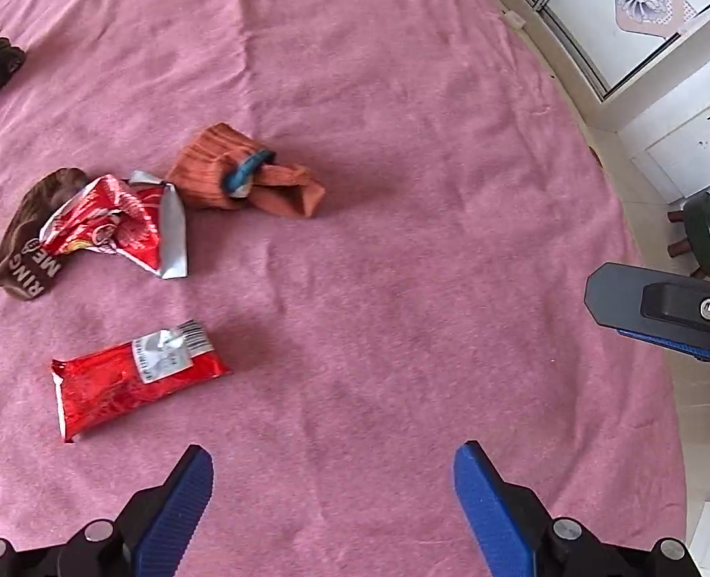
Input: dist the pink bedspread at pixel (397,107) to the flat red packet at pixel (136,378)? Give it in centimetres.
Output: Roughly 28.1 cm in a straight line.
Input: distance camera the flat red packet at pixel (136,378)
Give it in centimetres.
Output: 18.4 cm from the camera.
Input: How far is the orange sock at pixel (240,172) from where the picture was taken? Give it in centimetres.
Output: It's about 22.3 cm away.
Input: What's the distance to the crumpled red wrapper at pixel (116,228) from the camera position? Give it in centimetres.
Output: Looks like 21.1 cm.
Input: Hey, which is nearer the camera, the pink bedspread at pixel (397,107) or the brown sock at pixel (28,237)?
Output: The brown sock.
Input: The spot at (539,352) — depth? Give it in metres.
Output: Roughly 0.274 m.
